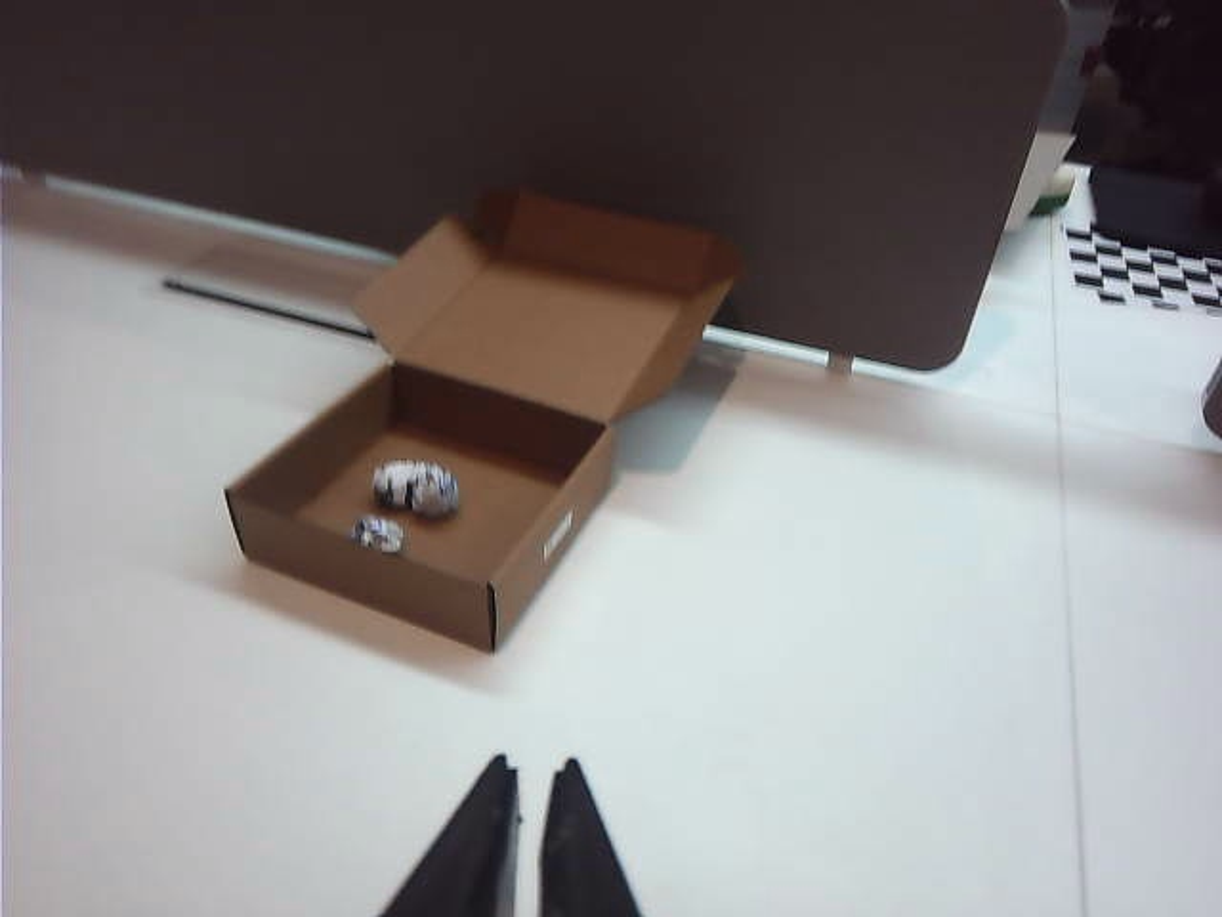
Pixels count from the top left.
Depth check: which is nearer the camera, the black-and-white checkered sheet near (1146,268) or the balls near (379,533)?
The balls.
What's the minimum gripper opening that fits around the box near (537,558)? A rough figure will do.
About 26cm.
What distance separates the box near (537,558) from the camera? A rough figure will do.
About 58cm.
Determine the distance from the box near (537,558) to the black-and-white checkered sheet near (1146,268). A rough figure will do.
About 91cm.
